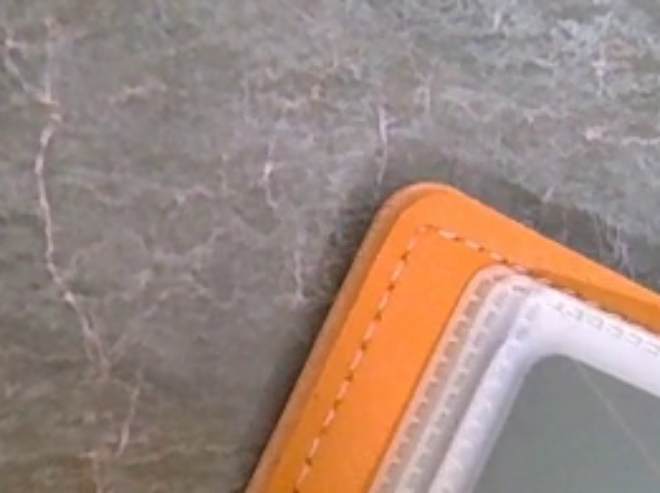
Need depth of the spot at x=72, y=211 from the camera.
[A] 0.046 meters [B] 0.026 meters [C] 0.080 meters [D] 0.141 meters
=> [C] 0.080 meters
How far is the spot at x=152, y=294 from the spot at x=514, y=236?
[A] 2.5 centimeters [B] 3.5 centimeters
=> [B] 3.5 centimeters
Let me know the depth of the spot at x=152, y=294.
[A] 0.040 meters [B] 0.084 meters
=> [B] 0.084 meters
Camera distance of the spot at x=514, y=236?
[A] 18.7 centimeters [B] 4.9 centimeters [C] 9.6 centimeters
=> [C] 9.6 centimeters
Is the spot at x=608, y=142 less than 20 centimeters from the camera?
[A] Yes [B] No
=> [A] Yes
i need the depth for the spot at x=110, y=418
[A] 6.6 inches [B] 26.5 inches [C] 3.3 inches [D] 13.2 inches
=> [C] 3.3 inches
